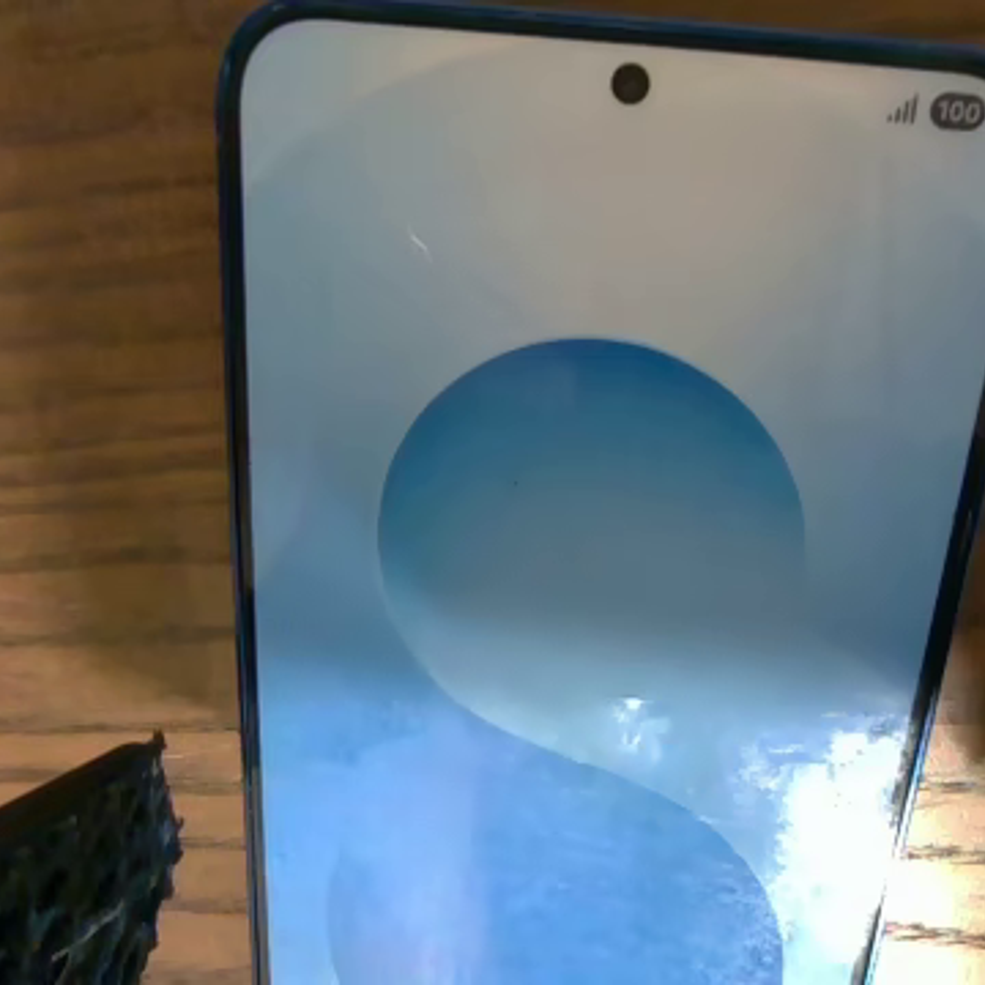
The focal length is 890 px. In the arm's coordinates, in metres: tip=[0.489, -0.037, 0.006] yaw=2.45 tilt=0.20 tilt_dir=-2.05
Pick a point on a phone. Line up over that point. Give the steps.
Phone: at (616, 491)
Where the gripper would land: (602, 786)
Offset right in the image ≈ 0.001 m
Offset up in the image ≈ 0.035 m
Image right, in the arm's axes = (cos(yaw), sin(yaw)) = (cos(2.45), sin(2.45)) = (-0.770, 0.638)
Image up, in the arm's axes = (-sin(yaw), cos(yaw)) = (-0.638, -0.770)
Move = offset right × image right + offset up × image up = 0.001 × (-0.770, 0.638) + 0.035 × (-0.638, -0.770) = (-0.023, -0.026) m
Target = tip + move = (0.489, -0.037) + (-0.023, -0.026) = (0.466, -0.063) m
Length of the move = √((-0.023)² + (-0.026)²) = 0.035 m
Lined up to begin with (within 0.02 m)? 0.035 ≥ 0.02, so no
